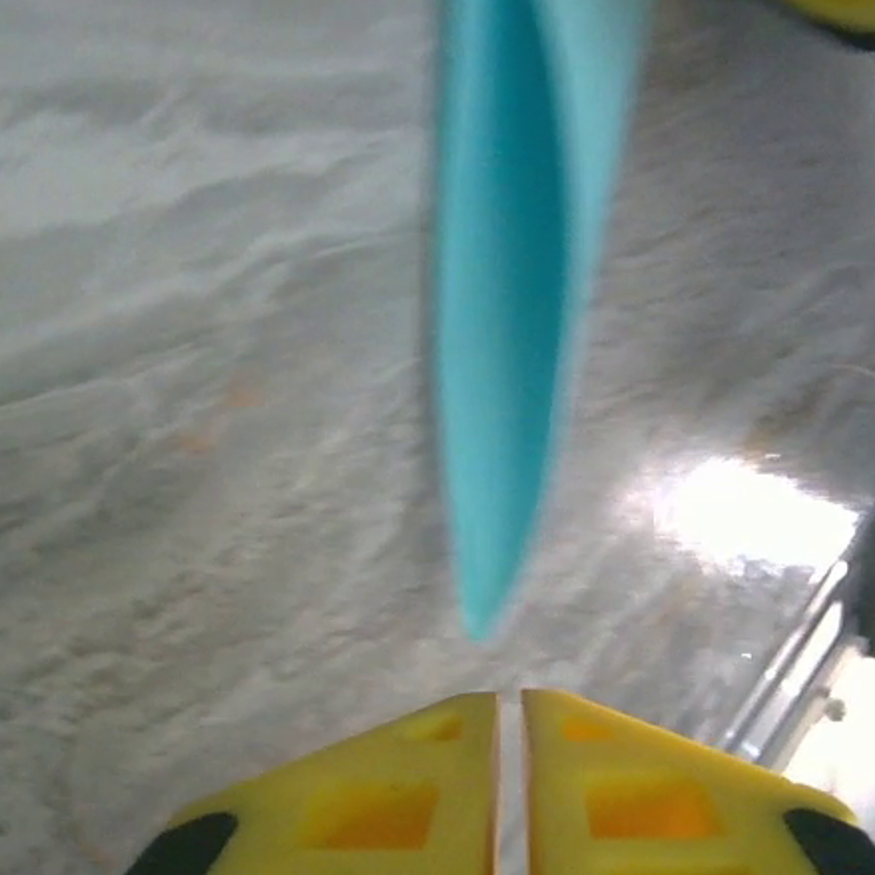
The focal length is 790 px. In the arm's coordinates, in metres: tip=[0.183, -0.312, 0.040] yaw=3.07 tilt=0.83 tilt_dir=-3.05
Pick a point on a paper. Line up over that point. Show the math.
Paper: at (503, 339)
Spot straight below the gripper: (350, 636)
Offset right in the image ≈ 0.030 m
Offset up in the image ≈ 0.039 m
Image right, in the arm's axes = (cos(yaw), sin(yaw)) = (cos(3.07), sin(3.07)) = (-0.997, 0.072)
Image up, in the arm's axes = (-sin(yaw), cos(yaw)) = (-0.072, -0.997)
Move = offset right * image right + offset up * image up = 0.030 * (-0.997, 0.072) + 0.039 * (-0.072, -0.997) = (-0.033, -0.037) m
New position = tip + move = (0.183, -0.312) + (-0.033, -0.037) = (0.150, -0.349) m
Distance to move = sqrt((-0.033)^2 + (-0.037)^2) = 0.050 m
Already lined up (within 0.02 m)? 0.050 >= 0.02, so no
